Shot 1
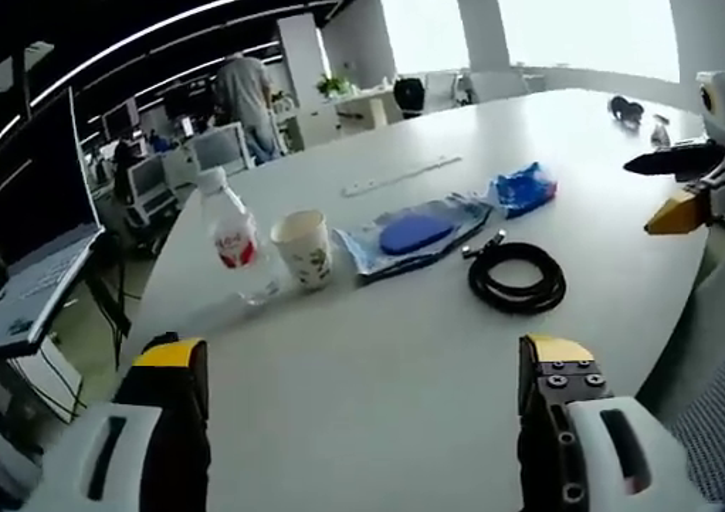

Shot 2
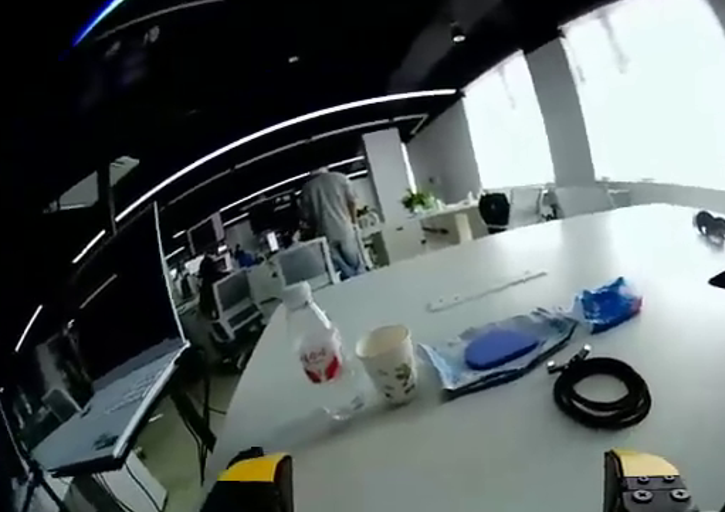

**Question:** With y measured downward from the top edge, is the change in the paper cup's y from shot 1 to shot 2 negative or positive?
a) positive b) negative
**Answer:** a

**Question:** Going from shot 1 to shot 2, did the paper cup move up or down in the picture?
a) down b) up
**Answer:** a

